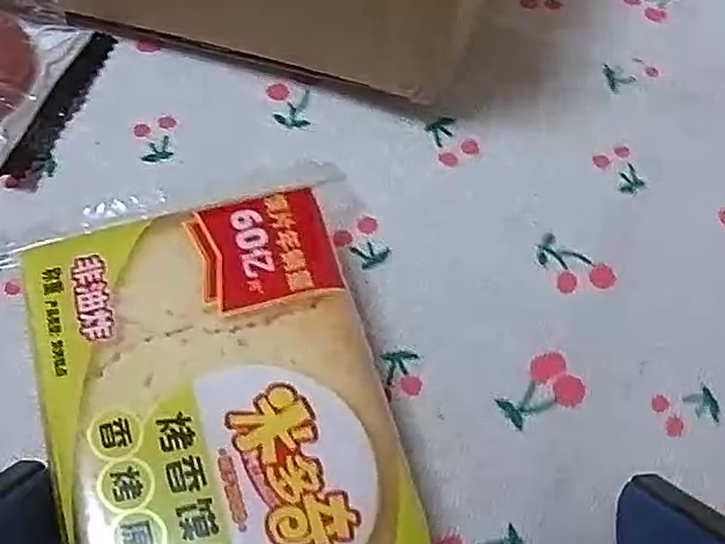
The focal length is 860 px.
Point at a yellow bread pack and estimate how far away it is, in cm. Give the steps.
Pixel: (244, 531)
Endpoints: (58, 498), (387, 404)
Apparent span = √((387 − 58)² + (498 − 404)²) = 342 px
Physical span ≈ 5.7 cm
Distance from the camera = focal length × physical span ÷ apparent span = 860 × 5.7 ÷ 342 = 14.3 cm
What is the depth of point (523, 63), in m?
0.203
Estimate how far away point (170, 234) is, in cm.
15.6
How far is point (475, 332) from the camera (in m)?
0.169
